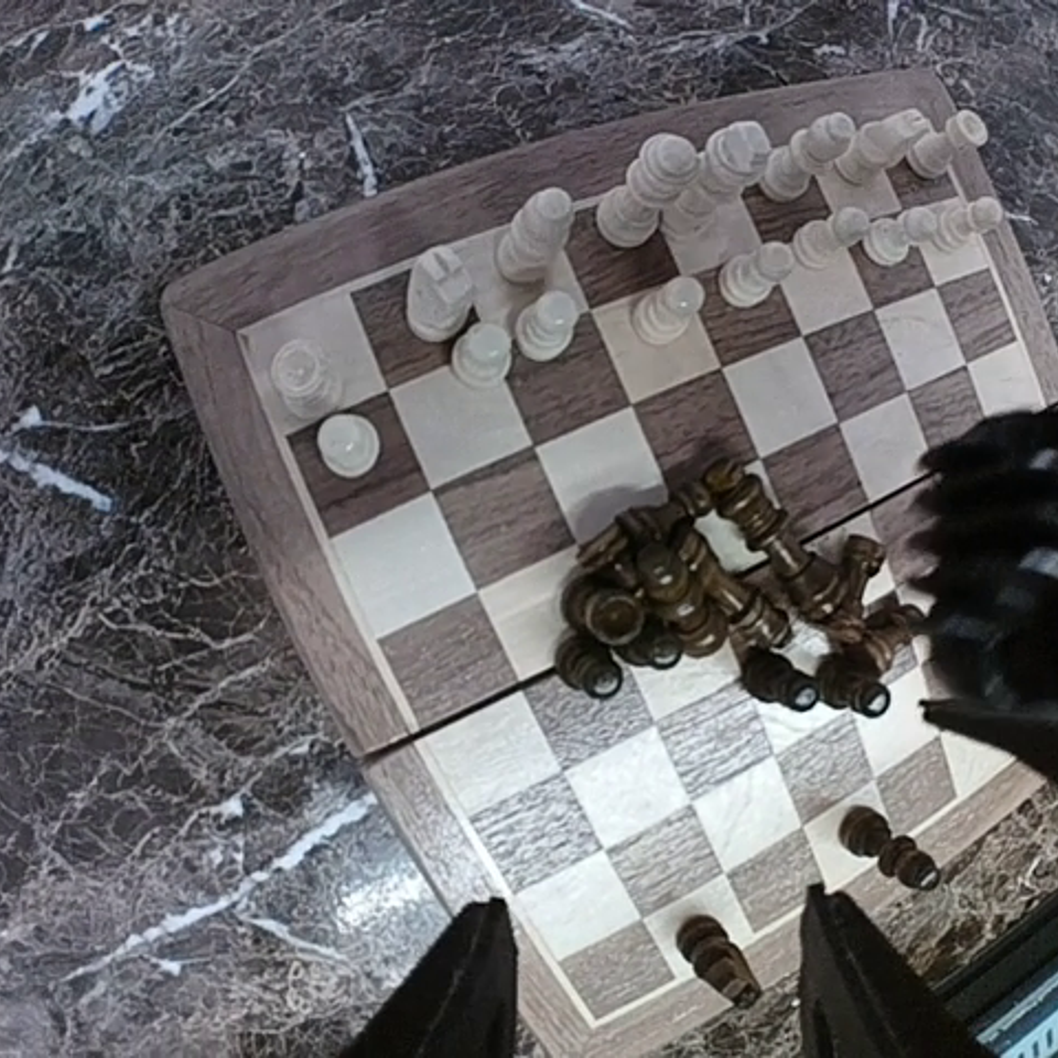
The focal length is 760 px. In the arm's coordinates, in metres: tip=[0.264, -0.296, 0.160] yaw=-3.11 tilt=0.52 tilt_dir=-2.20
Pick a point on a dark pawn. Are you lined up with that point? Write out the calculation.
Dark pawn: pixel (587, 671)
Spot straight below the gripper: (513, 722)
Gap right in the image: about 0.015 m
Gap up in the image: about 0.019 m
Image right, in the arm's axes = (cos(yaw), sin(yaw)) = (cos(-3.11), sin(-3.11)) = (-1.000, -0.032)
Image up, in the arm's axes = (-sin(yaw), cos(yaw)) = (0.032, -1.000)
Move = gap right * image right + gap up * image up = 0.015 * (-1.000, -0.032) + 0.019 * (0.032, -1.000) = (-0.014, -0.019) m
Target = tip + move = (0.264, -0.296) + (-0.014, -0.019) = (0.250, -0.315) m
Distance to move = sqrt((-0.014)^2 + (-0.019)^2) = 0.024 m
Lined up (within 0.02 m)? 0.024 >= 0.02, so no
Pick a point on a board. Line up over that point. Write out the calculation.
Board: pixel (417, 574)
Spot straight below the gripper: (513, 722)
Gap right in the image: about -0.025 m
Gap up in the image: about 0.043 m
Image right, in the arm's axes = (cos(yaw), sin(yaw)) = (cos(-3.11), sin(-3.11)) = (-1.000, -0.032)
Image up, in the arm's axes = (-sin(yaw), cos(yaw)) = (0.032, -1.000)
Move = gap right * image right + gap up * image up = -0.025 * (-1.000, -0.032) + 0.043 * (0.032, -1.000) = (0.026, -0.042) m
Target = tip + move = (0.264, -0.296) + (0.026, -0.042) = (0.290, -0.338) m
Distance to move = sqrt(0.026^2 + (-0.042)^2) = 0.049 m
Lined up to begin with (within 0.02 m)? 0.049 >= 0.02, so no
